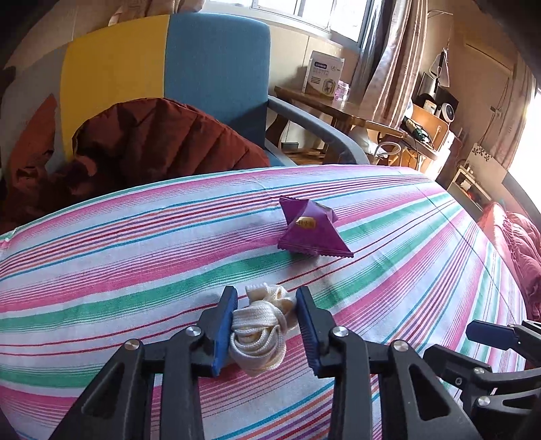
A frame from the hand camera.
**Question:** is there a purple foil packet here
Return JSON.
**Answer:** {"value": true}

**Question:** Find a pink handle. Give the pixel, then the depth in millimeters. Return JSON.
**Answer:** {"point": null, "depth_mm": null}

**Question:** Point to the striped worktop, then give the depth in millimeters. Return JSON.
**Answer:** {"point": [136, 264], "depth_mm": 129}

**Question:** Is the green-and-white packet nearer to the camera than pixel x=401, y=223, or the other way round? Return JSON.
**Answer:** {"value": null}

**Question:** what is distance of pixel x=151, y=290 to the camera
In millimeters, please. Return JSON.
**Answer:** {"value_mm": 120}

